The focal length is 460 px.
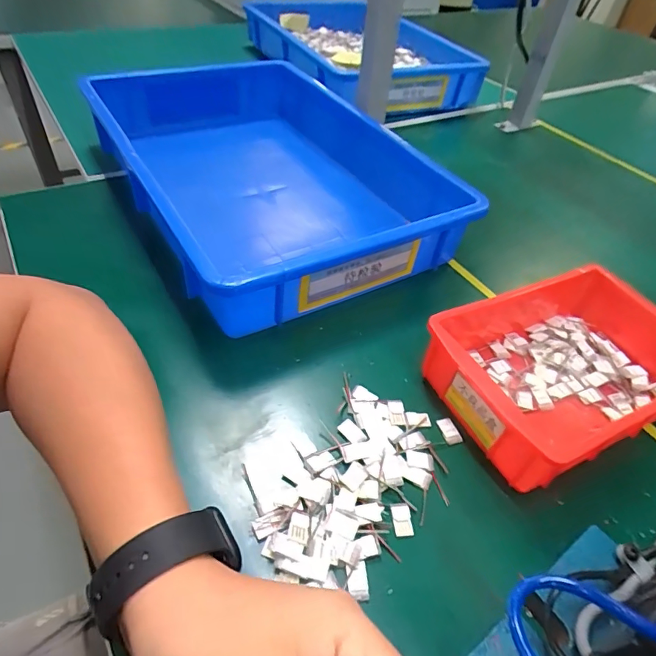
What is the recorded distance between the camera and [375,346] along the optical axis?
0.402 m

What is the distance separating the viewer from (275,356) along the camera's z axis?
380 millimetres

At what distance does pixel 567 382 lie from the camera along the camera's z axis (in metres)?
0.381

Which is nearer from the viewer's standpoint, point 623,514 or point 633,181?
point 623,514

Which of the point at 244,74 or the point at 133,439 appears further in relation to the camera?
the point at 244,74

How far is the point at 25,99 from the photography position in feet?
3.307

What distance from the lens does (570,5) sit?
68.3cm

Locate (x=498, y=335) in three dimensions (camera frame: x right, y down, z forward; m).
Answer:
(0.152, 0.007, 0.409)

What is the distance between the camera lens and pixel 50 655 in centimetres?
38.1

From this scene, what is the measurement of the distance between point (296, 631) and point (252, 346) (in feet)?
0.780

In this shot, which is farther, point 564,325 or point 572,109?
point 572,109

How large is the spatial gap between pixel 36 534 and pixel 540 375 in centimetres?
98.1

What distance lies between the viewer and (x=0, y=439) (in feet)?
2.974

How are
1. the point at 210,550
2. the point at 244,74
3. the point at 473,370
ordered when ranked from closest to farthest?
the point at 210,550, the point at 473,370, the point at 244,74

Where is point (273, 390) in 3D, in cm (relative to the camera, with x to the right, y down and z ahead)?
(-4.3, 4.8, 35.6)

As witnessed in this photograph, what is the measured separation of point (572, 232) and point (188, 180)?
1.958ft

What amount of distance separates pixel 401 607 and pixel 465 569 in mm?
48

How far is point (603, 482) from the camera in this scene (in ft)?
1.082

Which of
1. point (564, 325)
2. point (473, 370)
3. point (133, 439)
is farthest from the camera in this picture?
point (564, 325)

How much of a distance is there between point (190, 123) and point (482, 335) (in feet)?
1.569

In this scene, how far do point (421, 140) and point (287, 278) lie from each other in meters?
0.492

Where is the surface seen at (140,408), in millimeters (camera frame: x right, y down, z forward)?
(-108, 46, 264)

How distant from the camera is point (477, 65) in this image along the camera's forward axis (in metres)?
0.755
